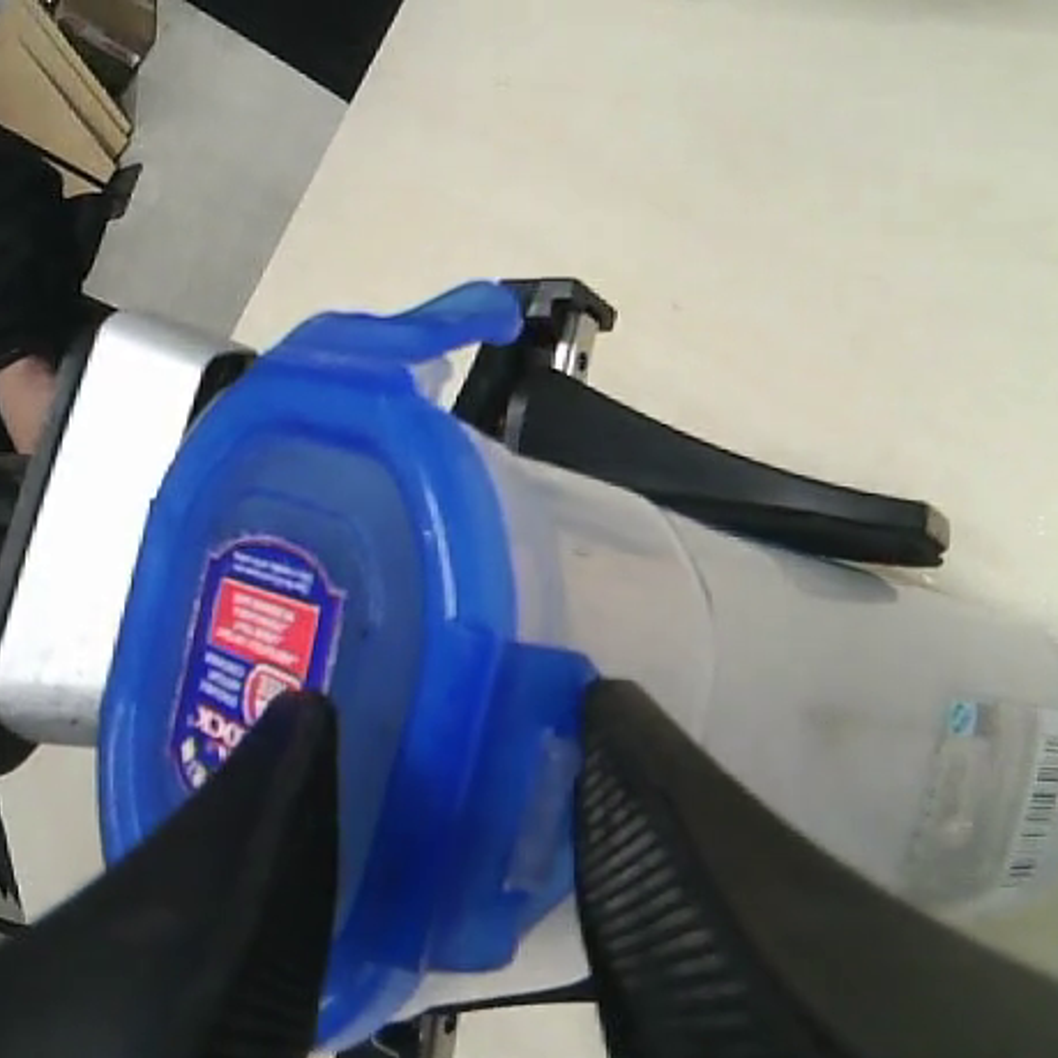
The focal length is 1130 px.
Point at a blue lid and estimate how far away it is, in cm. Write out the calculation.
Location: (323, 540)
Edges: (266, 356), (398, 1011)
Size in pixels = sqrt((398 - 266)**2 + (1011 - 356)**2) = 668 px
Physical size ~ 7.3 cm
Distance = focal length * physical size / size in pixels = 1130 * 7.3 / 668 = 12.3 cm
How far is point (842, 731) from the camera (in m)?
0.166
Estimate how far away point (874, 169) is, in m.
0.294
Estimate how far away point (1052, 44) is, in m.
0.266
